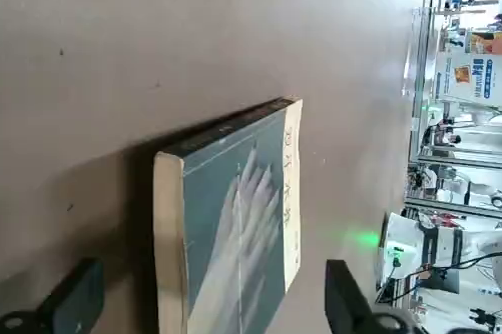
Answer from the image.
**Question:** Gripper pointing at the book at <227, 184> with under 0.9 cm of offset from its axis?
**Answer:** No

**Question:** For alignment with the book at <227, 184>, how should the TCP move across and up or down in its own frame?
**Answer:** Right 0.2 cm, then up 2.1 cm

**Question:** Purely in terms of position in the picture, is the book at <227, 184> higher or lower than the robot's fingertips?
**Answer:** Higher

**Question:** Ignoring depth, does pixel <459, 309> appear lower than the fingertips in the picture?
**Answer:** Yes

